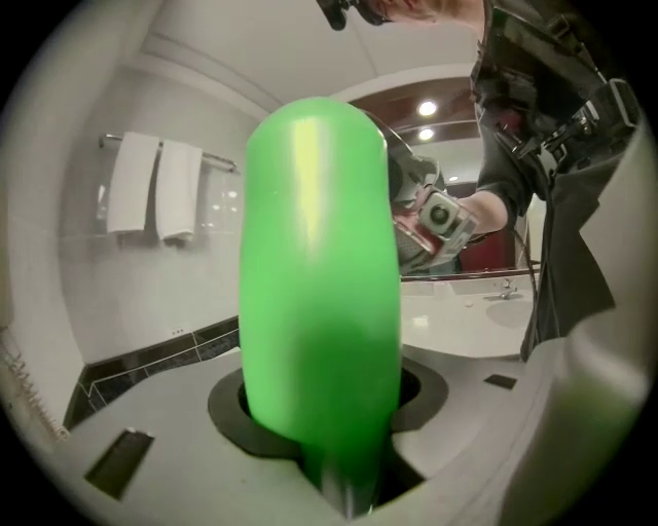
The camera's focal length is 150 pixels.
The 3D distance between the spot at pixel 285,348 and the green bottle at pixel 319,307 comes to 1.9 cm.
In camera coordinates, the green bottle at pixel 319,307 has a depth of 5.0 cm.
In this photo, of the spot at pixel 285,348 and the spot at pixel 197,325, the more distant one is the spot at pixel 197,325.
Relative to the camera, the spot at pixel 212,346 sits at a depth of 53.1 cm.
